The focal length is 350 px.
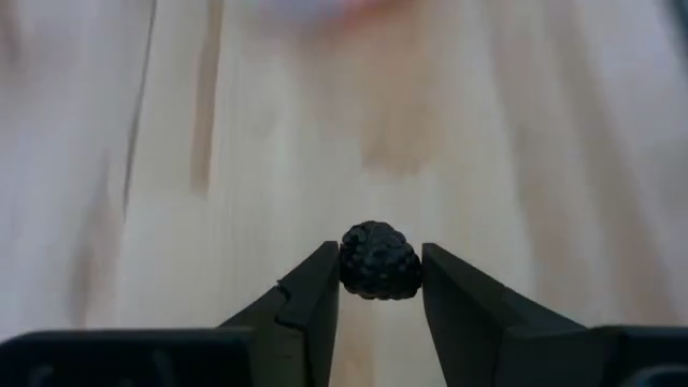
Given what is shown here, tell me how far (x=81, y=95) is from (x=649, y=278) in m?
0.396

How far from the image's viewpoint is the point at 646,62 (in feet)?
0.973

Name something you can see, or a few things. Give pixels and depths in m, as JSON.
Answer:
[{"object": "small dark bumpy berry", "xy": [378, 261], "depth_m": 0.105}]

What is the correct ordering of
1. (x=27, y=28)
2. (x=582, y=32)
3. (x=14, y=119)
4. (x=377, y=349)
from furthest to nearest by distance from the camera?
(x=582, y=32)
(x=27, y=28)
(x=14, y=119)
(x=377, y=349)

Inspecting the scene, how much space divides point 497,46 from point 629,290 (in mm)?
205

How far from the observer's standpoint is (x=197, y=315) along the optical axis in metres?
0.190

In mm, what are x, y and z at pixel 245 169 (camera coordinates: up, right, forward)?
(18, -65, 224)

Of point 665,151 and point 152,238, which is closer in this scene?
point 152,238

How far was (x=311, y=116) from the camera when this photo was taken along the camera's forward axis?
0.798 feet

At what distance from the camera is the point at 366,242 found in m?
0.109

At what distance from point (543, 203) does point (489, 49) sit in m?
0.135

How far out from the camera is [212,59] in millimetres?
251

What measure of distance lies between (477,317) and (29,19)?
0.343 m

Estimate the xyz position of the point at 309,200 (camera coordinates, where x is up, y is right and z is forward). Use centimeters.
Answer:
(-0.2, -2.4, 22.1)

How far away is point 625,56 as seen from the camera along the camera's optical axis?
29.8 centimetres

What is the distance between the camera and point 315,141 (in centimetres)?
23.7

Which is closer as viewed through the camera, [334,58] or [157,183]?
[157,183]

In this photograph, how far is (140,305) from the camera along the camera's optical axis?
0.188 m
